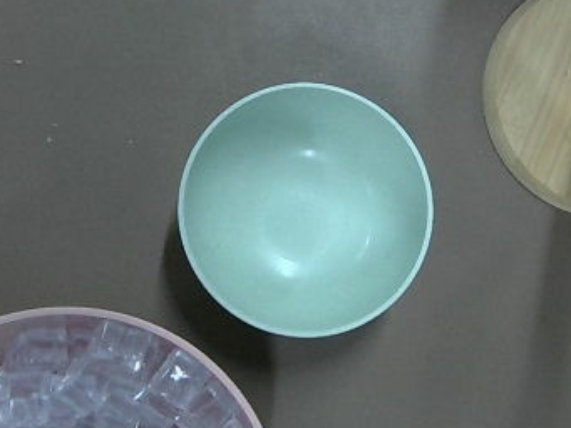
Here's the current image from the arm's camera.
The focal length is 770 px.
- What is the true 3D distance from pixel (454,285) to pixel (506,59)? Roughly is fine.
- Approximately 142 mm
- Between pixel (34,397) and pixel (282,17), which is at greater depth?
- Pixel (282,17)
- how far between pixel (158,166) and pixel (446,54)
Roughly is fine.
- Approximately 190 mm
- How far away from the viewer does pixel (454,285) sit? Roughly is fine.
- Approximately 463 mm
